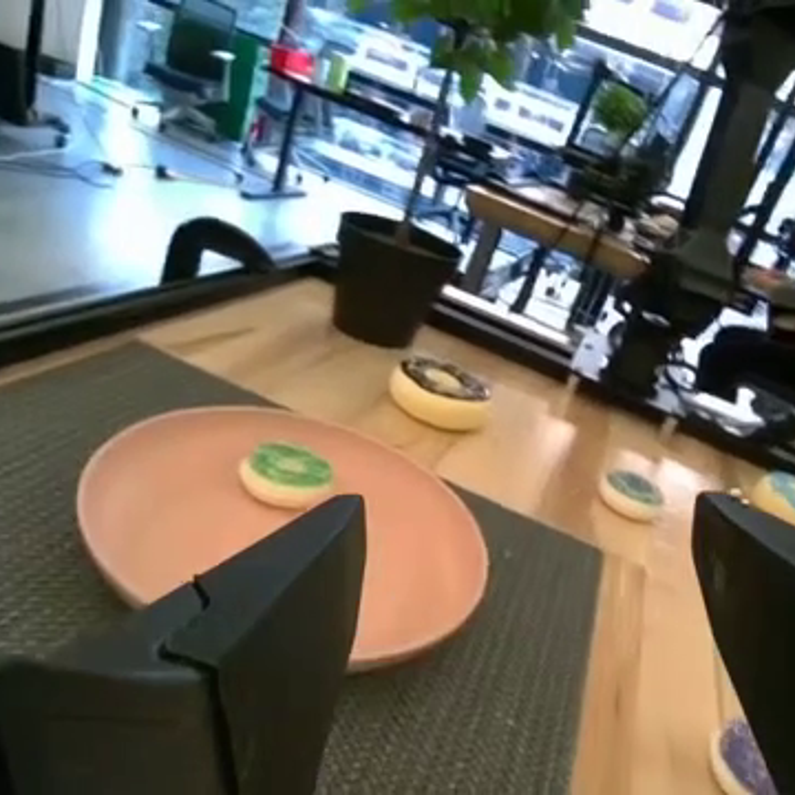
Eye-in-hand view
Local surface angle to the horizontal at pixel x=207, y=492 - 9°
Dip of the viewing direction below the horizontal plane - 23°
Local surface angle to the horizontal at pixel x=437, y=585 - 27°
